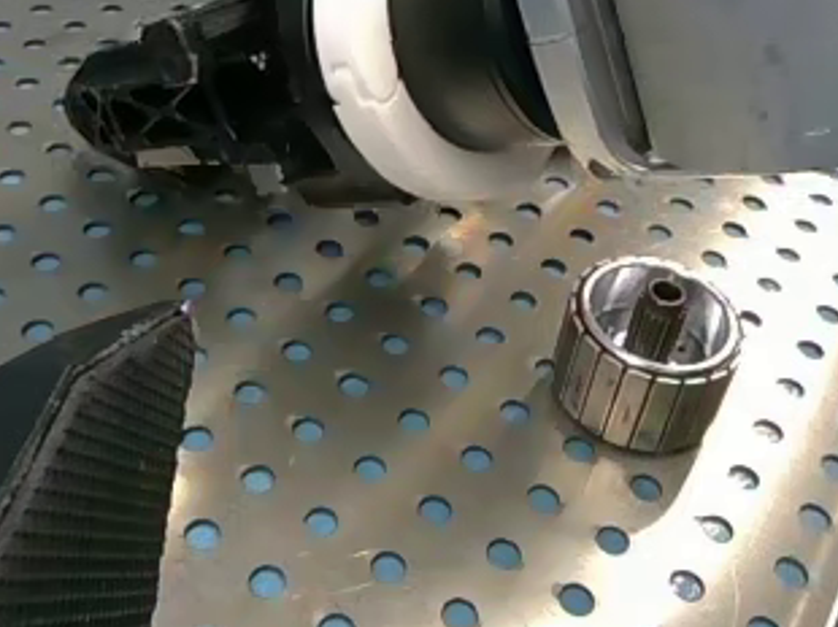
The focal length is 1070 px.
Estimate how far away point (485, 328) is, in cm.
23.4
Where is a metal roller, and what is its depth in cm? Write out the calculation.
Pixel: (647, 347)
Opposite edges: (563, 324), (725, 385)
Size in pixels = sqrt((725 - 563)^2 + (385 - 324)^2) = 173 px
Physical size ≈ 3.3 cm
Distance from the camera = focal length * physical size / size in pixels = 1070 * 3.3 / 173 = 20.4 cm
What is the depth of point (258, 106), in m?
0.20
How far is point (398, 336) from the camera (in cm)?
23.0
